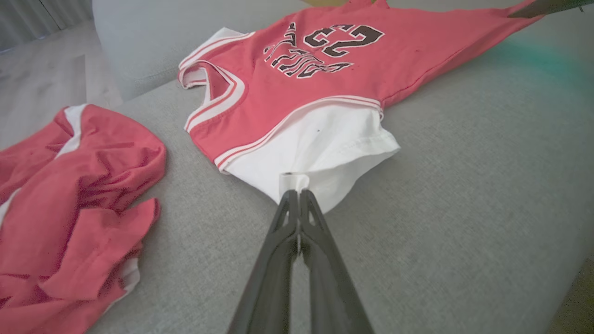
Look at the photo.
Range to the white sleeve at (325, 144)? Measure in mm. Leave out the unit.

160

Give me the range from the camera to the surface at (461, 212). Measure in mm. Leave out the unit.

166

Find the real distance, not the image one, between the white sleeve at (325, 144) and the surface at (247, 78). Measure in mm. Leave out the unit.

167

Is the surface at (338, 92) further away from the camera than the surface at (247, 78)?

Nope

